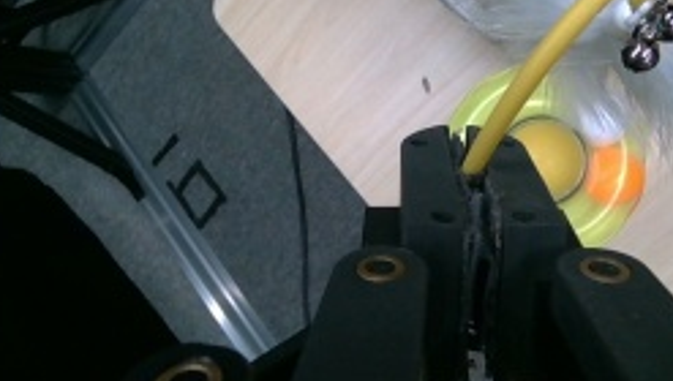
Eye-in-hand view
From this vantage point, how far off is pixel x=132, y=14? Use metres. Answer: 1.470
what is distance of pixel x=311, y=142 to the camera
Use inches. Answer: 50.1
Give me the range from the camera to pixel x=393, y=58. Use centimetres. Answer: 51.4
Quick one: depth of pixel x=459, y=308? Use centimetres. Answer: 8.8
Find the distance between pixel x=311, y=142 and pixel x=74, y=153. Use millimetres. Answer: 570
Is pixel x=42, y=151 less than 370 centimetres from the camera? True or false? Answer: true
